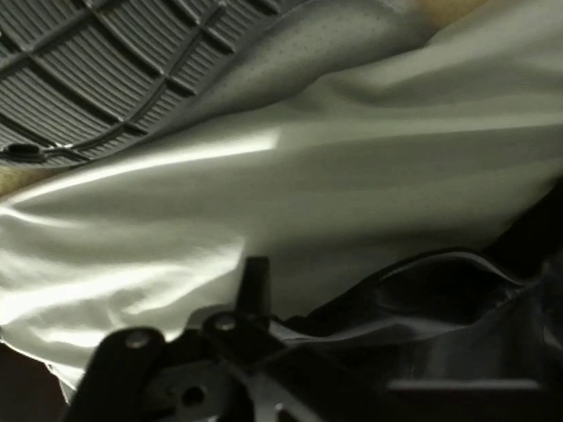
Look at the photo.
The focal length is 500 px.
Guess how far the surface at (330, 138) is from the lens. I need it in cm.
23.1 cm.
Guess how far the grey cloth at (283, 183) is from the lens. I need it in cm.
24.4 cm.
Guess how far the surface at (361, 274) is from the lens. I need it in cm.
25.8 cm.
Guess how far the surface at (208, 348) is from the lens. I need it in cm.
11.1 cm.
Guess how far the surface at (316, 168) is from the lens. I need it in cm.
24.0 cm.
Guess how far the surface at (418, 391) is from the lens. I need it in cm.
9.4 cm.
